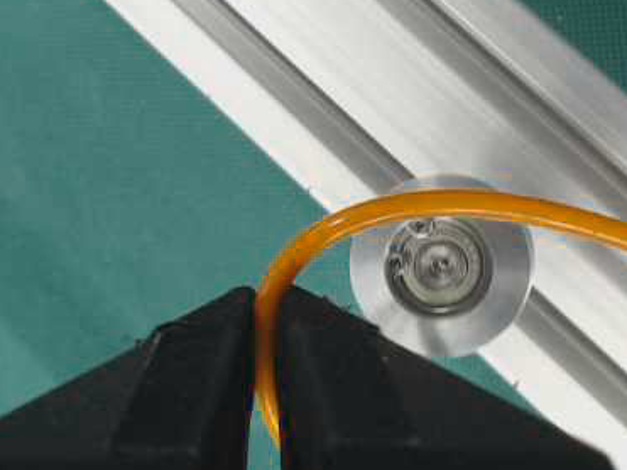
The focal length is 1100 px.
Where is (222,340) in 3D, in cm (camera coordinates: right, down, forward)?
(-1.0, 1.2, 12.2)

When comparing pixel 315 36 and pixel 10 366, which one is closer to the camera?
pixel 315 36

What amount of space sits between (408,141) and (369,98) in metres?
0.013

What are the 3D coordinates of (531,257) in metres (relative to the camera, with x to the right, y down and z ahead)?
(0.038, 0.004, 0.193)

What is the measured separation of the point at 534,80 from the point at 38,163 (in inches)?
5.18

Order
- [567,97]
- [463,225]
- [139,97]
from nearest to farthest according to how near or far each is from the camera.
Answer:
[463,225], [567,97], [139,97]

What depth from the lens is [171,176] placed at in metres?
0.277

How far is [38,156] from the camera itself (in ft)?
0.938

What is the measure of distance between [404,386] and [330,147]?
142mm

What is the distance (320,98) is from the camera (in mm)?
243

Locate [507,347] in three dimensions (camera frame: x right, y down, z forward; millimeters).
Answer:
(41, 24, 234)

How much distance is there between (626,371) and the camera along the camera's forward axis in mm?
230

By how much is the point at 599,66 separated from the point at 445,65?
40 millimetres

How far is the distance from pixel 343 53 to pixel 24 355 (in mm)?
124

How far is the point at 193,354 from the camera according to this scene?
115 millimetres

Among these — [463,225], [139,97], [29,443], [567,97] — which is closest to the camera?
[29,443]

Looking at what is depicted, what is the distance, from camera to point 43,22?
28.2cm

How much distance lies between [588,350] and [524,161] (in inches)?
1.66

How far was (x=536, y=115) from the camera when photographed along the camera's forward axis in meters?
0.229

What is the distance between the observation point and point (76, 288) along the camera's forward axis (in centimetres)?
28.7

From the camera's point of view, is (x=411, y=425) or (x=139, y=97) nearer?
(x=411, y=425)

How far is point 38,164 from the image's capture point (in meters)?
0.286

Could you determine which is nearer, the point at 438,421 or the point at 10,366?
the point at 438,421
